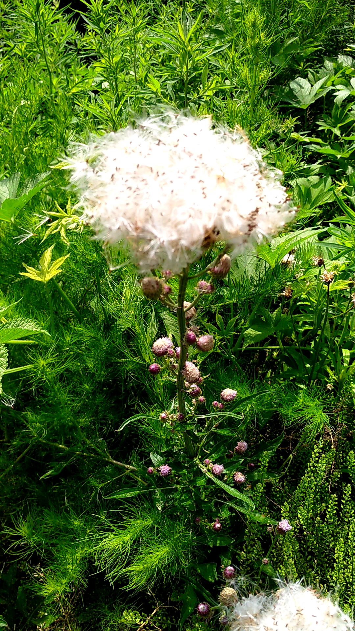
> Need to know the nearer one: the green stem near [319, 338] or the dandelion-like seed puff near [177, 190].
The dandelion-like seed puff.
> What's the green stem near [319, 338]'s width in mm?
2 mm.
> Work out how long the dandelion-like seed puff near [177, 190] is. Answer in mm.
121 mm.
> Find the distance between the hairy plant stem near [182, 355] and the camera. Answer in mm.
402 mm.
